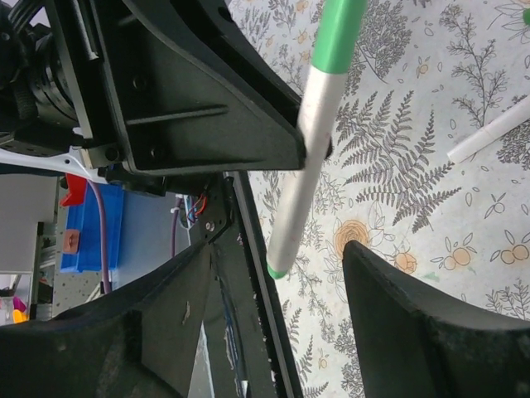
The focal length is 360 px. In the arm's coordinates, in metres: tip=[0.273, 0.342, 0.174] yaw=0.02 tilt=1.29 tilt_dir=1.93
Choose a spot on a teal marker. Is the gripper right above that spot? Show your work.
Teal marker: pixel (325, 65)
Where the gripper would land: (277, 247)
Offset right in the image ≈ 0.051 m
Offset up in the image ≈ 0.048 m
Image right, in the arm's axes = (cos(yaw), sin(yaw)) = (cos(0.02), sin(0.02)) = (1.000, 0.020)
Image up, in the arm's axes = (-sin(yaw), cos(yaw)) = (-0.020, 1.000)
Move = offset right · image right + offset up · image up = 0.051 · (1.000, 0.020) + 0.048 · (-0.020, 1.000) = (0.050, 0.049) m
Goal = tip + move = (0.273, 0.342) + (0.050, 0.049) = (0.323, 0.391) m
Length of the move = √(0.050² + 0.049²) = 0.070 m
Lined up (within 0.02 m)? 0.070 ≥ 0.02, so no
